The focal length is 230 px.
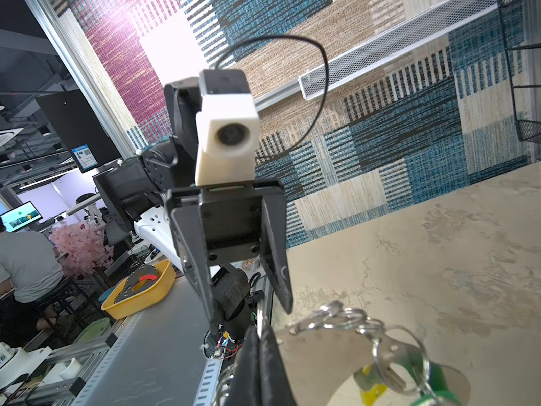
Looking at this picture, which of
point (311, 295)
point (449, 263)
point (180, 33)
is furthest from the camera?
point (180, 33)

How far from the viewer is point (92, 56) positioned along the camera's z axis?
1.978ft

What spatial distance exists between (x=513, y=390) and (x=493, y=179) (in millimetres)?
468

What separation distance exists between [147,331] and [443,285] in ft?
2.375

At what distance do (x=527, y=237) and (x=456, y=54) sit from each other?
396 millimetres

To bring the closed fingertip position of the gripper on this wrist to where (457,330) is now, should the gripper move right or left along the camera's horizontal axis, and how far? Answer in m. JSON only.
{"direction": "right", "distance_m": 0.269}

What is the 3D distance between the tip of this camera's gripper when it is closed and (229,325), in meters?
0.406

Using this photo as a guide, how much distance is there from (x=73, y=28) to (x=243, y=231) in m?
0.783

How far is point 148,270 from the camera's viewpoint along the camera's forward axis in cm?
83.9

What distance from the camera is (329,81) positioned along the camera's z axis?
519mm

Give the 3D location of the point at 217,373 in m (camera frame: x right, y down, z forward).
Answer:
(-0.103, 0.307, 0.439)

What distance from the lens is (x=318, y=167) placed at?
670mm

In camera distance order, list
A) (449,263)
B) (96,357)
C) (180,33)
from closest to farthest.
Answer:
(449,263) → (180,33) → (96,357)

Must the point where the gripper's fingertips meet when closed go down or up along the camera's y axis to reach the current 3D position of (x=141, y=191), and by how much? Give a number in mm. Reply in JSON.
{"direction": "up", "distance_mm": 68}

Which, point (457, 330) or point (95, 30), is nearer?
point (457, 330)

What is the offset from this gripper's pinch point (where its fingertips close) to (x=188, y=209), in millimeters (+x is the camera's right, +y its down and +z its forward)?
(-56, -45, 74)

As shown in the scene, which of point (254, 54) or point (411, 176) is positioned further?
point (411, 176)

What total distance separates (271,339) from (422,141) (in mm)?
699

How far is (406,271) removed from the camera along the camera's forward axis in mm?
456

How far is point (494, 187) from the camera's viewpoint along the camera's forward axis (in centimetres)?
54.4

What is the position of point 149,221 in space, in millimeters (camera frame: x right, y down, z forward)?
(-251, 35, 460)

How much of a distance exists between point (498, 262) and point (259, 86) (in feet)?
1.947

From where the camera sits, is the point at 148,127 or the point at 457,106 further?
the point at 148,127

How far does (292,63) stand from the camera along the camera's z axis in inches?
22.63

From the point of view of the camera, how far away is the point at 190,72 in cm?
60.0

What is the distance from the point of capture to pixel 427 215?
56.1cm

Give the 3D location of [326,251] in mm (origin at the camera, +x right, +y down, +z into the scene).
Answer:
(145, 119, 609)
